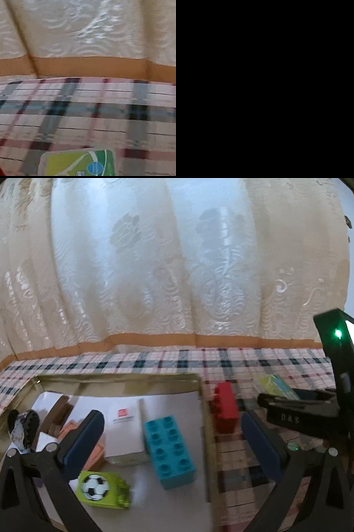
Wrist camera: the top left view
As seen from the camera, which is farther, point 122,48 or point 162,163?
point 122,48

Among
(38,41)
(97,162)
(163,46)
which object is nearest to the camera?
(97,162)

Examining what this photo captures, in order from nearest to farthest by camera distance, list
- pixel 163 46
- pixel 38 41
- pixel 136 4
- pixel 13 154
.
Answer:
1. pixel 13 154
2. pixel 136 4
3. pixel 163 46
4. pixel 38 41

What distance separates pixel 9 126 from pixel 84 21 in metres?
0.140

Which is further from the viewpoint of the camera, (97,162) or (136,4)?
(136,4)

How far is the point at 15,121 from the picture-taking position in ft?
0.656

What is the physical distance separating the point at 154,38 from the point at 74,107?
12.1cm

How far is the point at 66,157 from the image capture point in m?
0.120

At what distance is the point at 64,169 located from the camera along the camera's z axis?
0.112 metres

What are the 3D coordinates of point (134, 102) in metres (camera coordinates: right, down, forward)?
(0.050, 0.014, 0.210)

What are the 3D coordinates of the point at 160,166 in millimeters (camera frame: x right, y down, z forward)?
(58, 58, 139)

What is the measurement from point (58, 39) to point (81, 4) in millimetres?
55

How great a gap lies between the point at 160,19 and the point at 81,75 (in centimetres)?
12.1

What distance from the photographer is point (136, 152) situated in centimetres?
15.3

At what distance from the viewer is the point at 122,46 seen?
22.5 cm

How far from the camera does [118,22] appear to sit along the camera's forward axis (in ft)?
0.684

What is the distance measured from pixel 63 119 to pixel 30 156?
53mm

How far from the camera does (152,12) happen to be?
200 millimetres

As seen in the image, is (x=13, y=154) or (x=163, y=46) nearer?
(x=13, y=154)

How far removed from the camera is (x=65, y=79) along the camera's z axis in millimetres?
259

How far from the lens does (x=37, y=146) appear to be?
167mm

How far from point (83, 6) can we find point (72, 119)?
0.123 metres

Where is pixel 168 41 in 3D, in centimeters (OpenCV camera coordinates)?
(9.1, -5.8, 21.3)
